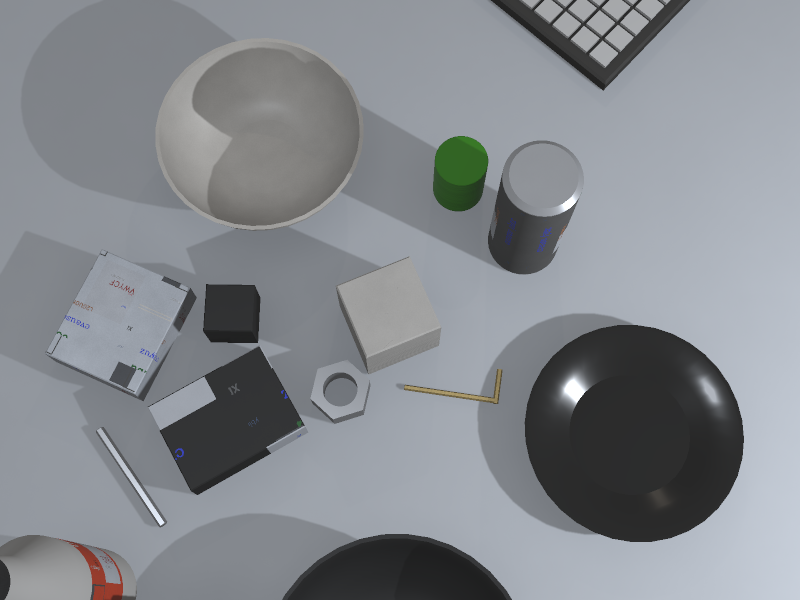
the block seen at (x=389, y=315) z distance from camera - 76.5 centimetres
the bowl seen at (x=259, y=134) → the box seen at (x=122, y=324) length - 18.5 centimetres
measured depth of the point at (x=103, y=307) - 79.6 centimetres
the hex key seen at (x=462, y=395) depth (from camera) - 80.3 centimetres
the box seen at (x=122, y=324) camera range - 79.3 centimetres
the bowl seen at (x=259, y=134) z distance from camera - 86.0 centimetres
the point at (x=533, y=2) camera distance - 87.7 centimetres
